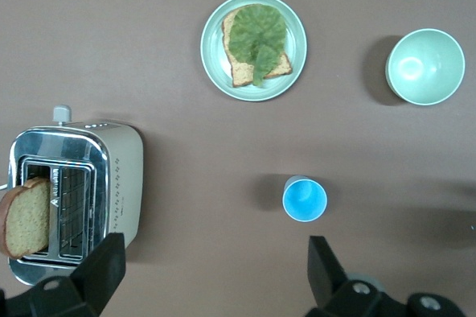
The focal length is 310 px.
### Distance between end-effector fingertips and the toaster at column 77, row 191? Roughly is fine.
434 millimeters

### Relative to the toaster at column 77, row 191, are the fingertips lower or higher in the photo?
lower

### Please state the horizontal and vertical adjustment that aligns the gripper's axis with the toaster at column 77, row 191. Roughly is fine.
left 255 millimeters, down 62 millimeters

